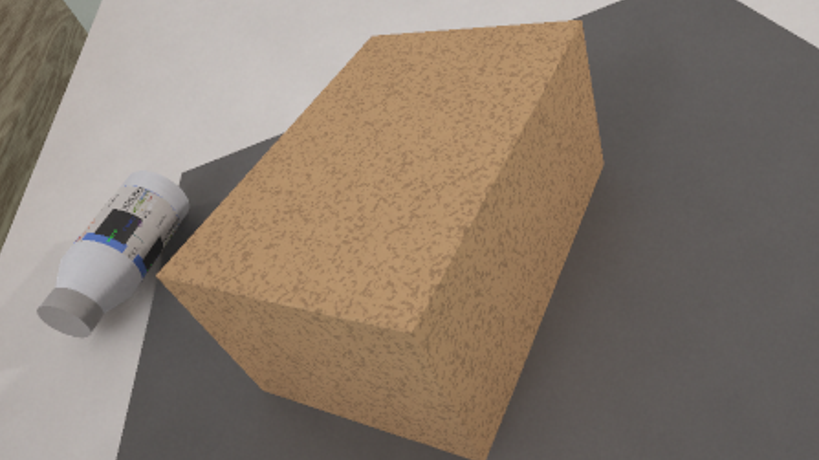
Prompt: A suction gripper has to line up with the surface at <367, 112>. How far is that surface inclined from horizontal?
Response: 0 deg

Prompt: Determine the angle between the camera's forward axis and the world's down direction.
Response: 50 deg

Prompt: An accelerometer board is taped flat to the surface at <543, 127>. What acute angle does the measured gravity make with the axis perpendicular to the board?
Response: 90 deg

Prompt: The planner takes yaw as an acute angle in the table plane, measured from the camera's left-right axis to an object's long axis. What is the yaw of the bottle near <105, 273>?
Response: 76 deg

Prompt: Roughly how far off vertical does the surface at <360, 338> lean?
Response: 0 deg

